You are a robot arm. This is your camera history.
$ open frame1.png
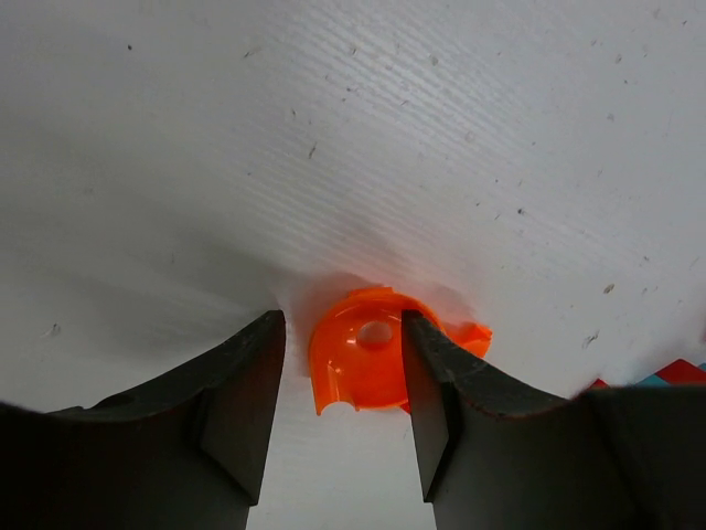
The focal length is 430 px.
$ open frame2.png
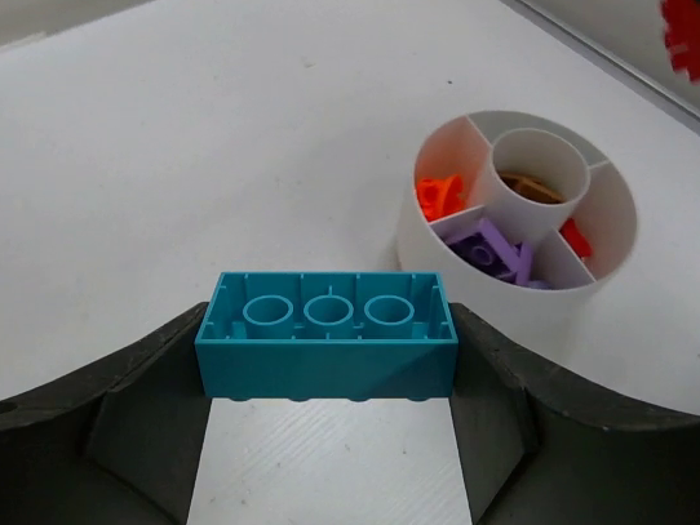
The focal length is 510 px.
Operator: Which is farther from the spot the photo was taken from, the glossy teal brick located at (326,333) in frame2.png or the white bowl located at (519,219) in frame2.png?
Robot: The white bowl lies farther out.
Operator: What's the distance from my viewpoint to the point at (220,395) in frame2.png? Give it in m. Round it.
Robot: The depth is 0.13 metres.
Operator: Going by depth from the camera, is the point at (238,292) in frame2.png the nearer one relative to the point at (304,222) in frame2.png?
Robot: Yes.
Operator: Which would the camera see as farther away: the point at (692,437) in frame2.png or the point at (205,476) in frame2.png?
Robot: I'd go with the point at (205,476) in frame2.png.
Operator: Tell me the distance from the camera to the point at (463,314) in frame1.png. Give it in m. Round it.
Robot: That's 0.18 metres.
